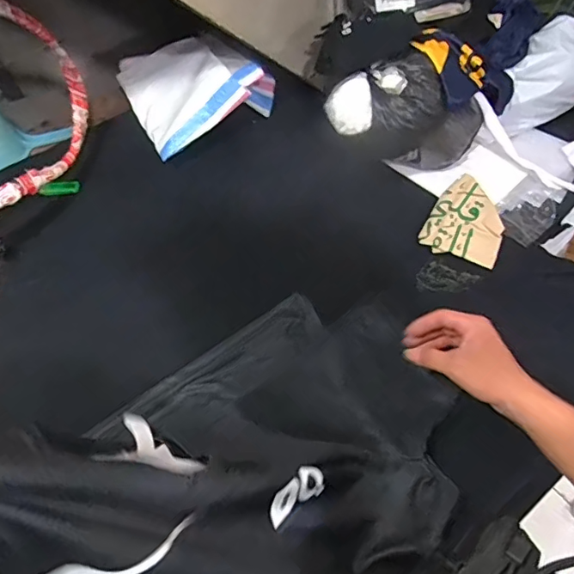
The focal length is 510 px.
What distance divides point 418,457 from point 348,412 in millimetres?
105

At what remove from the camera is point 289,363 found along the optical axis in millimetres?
722

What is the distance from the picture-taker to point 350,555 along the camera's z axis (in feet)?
1.808

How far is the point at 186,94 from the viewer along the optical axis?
99.2 centimetres

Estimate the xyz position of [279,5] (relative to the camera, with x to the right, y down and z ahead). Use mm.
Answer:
(-12, -475, 842)

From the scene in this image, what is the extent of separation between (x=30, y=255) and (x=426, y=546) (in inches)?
32.13

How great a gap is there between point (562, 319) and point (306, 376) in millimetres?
390

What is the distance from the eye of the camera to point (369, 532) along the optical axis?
56.4 cm

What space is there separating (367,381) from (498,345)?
21.5 centimetres

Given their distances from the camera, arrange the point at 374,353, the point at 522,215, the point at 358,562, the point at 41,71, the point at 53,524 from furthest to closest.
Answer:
the point at 41,71 → the point at 522,215 → the point at 374,353 → the point at 358,562 → the point at 53,524

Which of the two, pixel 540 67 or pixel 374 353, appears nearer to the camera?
pixel 374 353

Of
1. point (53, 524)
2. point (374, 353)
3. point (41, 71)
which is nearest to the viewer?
point (53, 524)

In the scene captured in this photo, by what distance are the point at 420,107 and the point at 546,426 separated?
45.8 centimetres

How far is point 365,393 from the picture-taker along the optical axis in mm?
686

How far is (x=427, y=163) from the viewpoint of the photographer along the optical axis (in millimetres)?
838

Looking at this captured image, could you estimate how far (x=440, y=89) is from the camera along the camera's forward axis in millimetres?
713

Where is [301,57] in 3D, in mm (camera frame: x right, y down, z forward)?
(27, -430, 935)

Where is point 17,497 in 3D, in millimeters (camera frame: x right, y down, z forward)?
(-156, 122, 318)

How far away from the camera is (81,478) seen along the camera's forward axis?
1.159ft

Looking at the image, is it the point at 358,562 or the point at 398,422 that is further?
the point at 398,422

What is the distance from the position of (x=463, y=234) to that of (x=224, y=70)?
523mm

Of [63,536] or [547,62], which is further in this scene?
[547,62]

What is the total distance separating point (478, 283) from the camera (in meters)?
0.778
